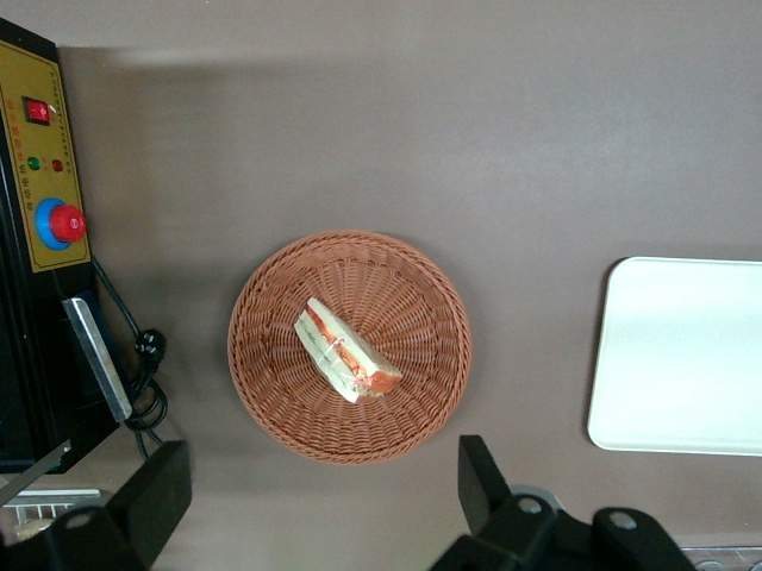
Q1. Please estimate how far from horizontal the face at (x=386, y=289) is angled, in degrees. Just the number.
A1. 6

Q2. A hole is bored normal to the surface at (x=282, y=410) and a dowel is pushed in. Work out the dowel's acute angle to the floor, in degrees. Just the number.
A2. 34

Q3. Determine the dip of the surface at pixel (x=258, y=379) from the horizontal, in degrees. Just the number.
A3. 58

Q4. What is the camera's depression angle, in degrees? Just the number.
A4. 80

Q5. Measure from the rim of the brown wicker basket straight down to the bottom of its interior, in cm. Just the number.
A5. 4

